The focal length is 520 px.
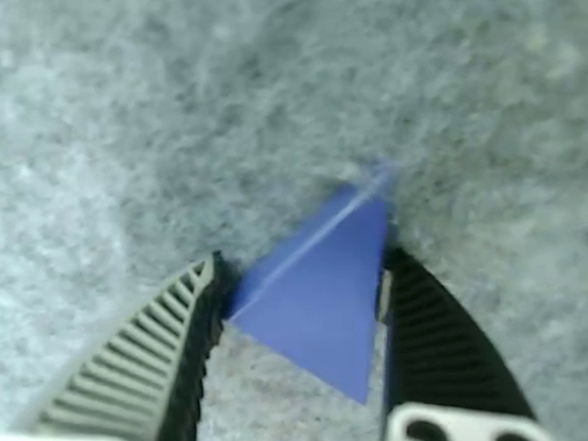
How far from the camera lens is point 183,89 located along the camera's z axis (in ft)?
0.309

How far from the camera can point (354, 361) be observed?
0.423 ft

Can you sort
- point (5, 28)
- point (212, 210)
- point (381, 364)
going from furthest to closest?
1. point (381, 364)
2. point (212, 210)
3. point (5, 28)

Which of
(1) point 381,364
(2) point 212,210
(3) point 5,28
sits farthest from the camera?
(1) point 381,364

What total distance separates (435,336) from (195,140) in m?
0.058

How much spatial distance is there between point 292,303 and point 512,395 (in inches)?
1.95

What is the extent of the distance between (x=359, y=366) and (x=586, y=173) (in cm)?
6.7

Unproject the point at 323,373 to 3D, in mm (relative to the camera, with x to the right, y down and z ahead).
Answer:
(7, 37, 130)

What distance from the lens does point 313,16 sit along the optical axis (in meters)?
0.090

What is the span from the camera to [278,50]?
92 mm

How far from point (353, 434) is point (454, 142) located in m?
0.089

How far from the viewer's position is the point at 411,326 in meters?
0.100

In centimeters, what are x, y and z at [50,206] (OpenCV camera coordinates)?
(-5.0, -0.3, 10.5)

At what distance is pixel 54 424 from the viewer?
7.8 cm

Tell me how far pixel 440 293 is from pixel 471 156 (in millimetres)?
29

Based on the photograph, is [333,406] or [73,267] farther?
[333,406]

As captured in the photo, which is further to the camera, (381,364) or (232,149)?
(381,364)

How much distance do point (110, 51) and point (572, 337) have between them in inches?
5.06

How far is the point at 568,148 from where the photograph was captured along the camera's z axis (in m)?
0.109

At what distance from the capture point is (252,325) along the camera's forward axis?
120 millimetres

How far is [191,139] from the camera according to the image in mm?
100

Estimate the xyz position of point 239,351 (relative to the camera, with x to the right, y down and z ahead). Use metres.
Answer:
(-0.014, 0.032, 0.129)

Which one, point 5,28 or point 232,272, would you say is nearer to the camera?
point 5,28
